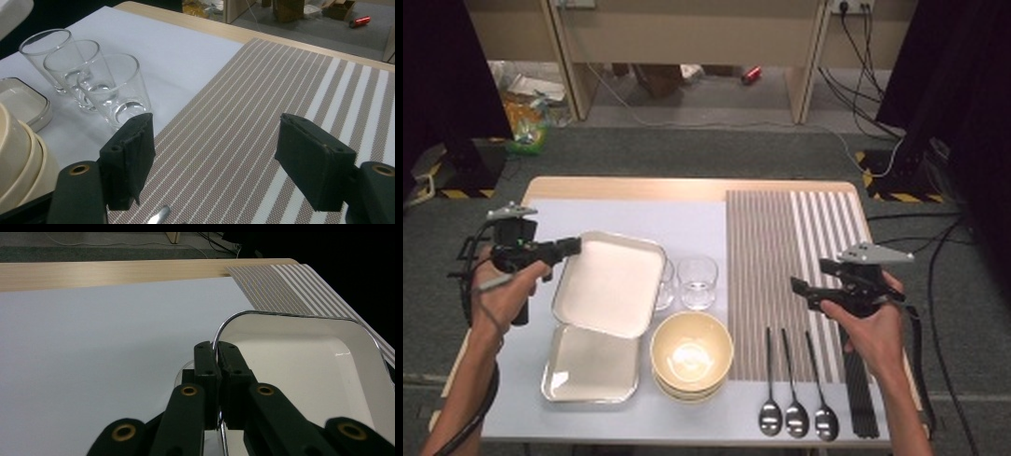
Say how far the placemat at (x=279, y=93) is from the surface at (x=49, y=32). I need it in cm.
37.9

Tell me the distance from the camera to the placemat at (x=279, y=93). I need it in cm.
30.3

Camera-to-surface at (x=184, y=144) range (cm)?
26.1

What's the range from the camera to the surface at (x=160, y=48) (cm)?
41.3

